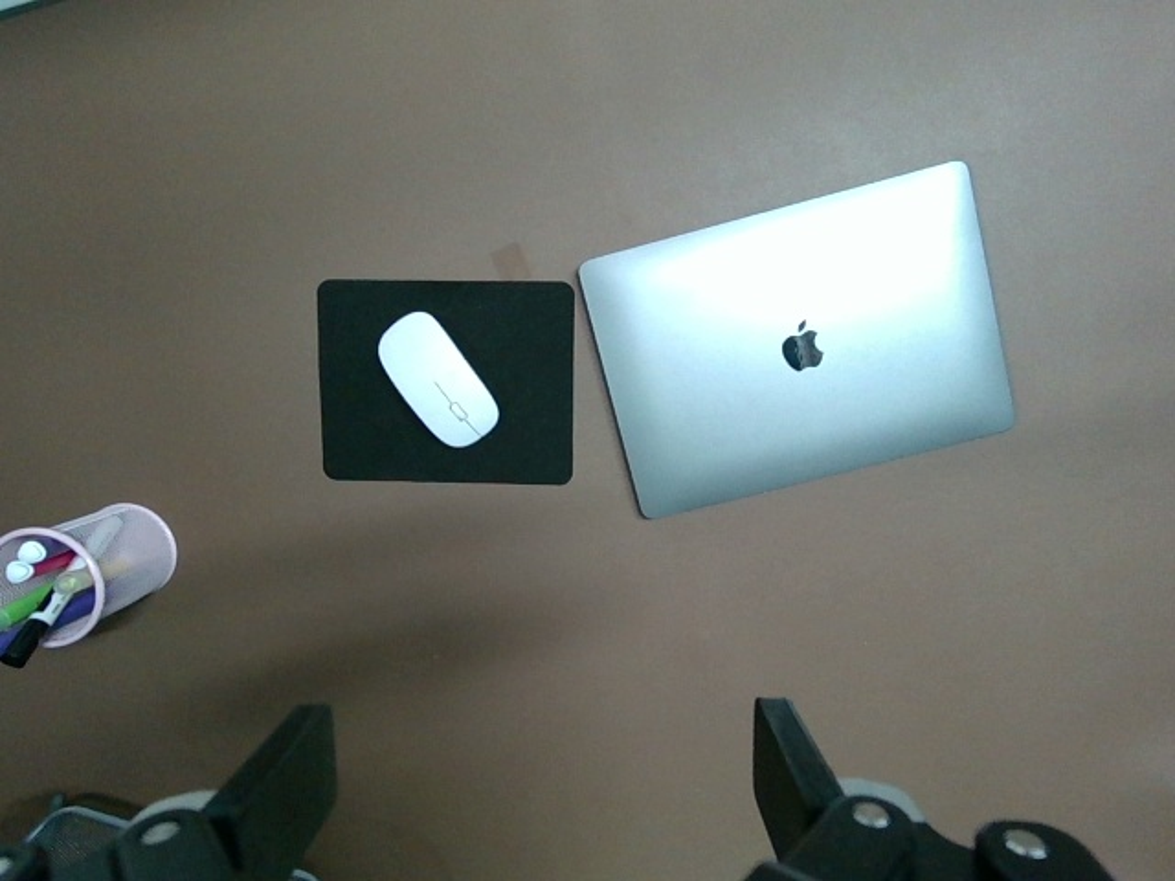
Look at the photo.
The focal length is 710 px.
- Measure the width of the laptop seen at (810, 340) from the image. In cm, please. Return JSON.
- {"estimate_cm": 20.9}
- how long is the laptop seen at (810, 340)
In cm, please. Return JSON.
- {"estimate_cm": 30.2}
